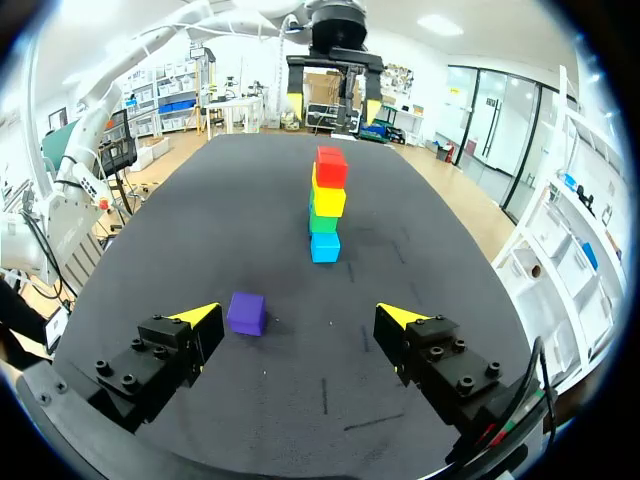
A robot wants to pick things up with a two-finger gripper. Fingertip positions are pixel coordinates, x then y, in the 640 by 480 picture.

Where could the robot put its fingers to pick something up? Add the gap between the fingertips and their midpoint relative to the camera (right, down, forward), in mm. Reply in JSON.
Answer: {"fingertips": [[224, 314], [276, 324]], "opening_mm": 54, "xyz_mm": [-56, 86, 191]}

